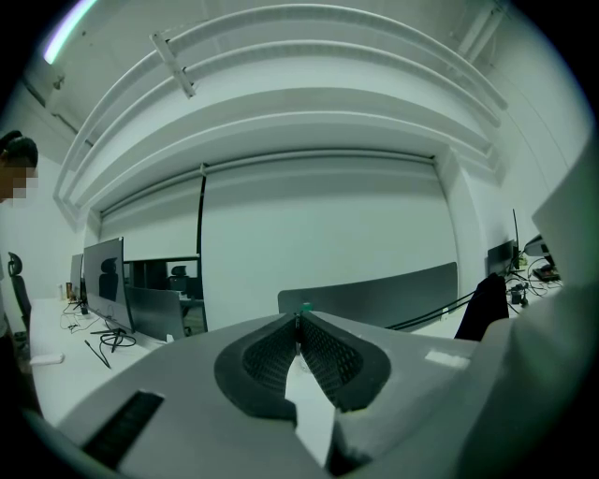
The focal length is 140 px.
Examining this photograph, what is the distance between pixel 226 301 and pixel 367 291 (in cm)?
69.7

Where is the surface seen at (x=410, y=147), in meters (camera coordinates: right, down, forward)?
(0.794, -0.665, 0.741)

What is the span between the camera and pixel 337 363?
0.202 ft

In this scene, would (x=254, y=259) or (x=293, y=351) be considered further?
(x=254, y=259)

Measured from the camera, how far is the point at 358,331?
0.235ft

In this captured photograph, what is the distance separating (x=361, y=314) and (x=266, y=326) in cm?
45.7

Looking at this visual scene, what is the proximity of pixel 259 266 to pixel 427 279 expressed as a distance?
76.4 centimetres

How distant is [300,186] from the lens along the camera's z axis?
0.781m

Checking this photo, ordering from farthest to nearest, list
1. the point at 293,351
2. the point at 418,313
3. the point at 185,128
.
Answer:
1. the point at 185,128
2. the point at 418,313
3. the point at 293,351

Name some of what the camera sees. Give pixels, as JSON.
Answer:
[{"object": "bag", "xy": [482, 304]}]

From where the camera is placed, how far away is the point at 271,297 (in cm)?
69.2

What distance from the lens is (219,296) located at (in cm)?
69.7

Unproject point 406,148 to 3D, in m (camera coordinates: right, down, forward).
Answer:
(0.766, -0.658, 0.753)

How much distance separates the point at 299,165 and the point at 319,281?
2.245 ft

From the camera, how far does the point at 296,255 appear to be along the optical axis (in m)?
0.722

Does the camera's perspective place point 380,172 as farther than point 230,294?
Yes

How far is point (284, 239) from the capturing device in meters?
0.736

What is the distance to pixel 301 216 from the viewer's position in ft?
2.472
